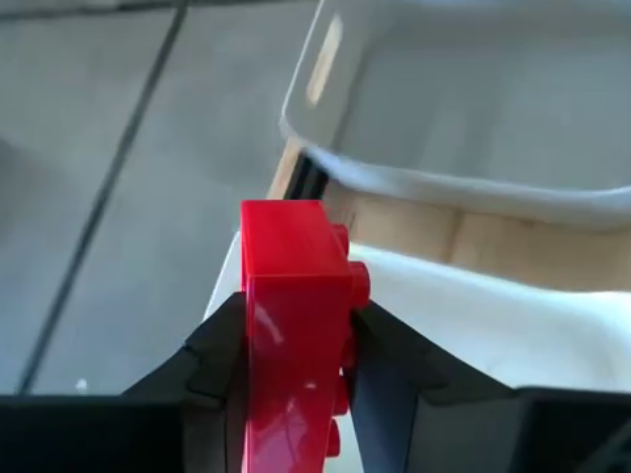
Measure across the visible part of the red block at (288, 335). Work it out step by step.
Physical size ≈ 2.1 cm
Edges: (246, 336), (352, 335)
Size in pixels = √((352 − 246)² + (336 − 335)²) = 106 px
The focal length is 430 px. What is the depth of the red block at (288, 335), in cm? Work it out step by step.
Depth = focal length × physical size ÷ size in pixels = 430 × 2.1 ÷ 106 = 8.5 cm
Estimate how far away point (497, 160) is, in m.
0.257
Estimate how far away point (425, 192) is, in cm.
24.7
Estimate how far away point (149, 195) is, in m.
1.422
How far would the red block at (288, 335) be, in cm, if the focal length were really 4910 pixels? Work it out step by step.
Depth = focal length × physical size ÷ size in pixels = 4910 × 2.1 ÷ 106 = 97.3 cm
